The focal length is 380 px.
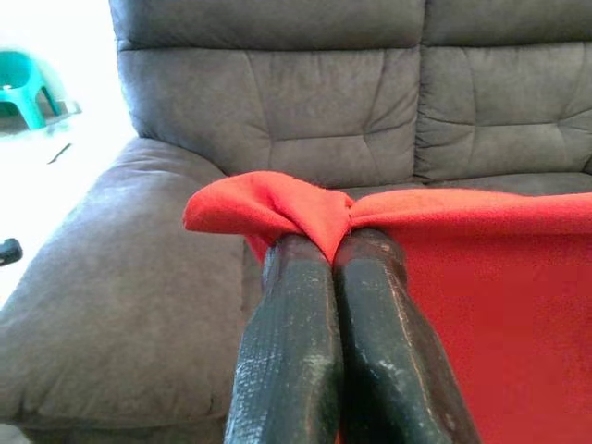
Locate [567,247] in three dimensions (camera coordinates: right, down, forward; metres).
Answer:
(0.074, 0.007, 0.102)

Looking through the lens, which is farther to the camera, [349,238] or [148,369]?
[148,369]

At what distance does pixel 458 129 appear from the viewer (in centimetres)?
91.0

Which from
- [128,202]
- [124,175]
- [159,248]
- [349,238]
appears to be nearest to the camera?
[349,238]

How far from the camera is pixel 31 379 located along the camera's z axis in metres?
0.336

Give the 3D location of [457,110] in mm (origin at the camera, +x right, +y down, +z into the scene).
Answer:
(381, -263, 900)

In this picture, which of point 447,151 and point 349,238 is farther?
point 447,151

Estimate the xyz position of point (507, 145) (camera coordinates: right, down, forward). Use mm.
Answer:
(516, -184, 925)

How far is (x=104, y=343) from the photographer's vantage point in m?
0.360

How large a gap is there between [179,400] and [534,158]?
97.0cm

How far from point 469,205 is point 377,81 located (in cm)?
83.9

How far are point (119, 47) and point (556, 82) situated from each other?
100.7 cm

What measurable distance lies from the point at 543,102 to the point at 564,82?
6.8cm

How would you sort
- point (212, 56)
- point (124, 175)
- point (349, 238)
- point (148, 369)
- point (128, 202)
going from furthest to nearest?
point (212, 56) > point (124, 175) > point (128, 202) > point (148, 369) > point (349, 238)

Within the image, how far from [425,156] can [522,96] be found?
10.55 inches

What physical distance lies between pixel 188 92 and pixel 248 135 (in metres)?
0.148

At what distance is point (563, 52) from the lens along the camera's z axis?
0.902 metres

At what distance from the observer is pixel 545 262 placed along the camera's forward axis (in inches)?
4.13

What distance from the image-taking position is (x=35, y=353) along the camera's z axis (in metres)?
0.344

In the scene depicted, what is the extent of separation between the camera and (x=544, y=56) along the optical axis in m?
0.896

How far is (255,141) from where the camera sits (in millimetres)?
814

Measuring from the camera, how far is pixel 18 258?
0.809 metres
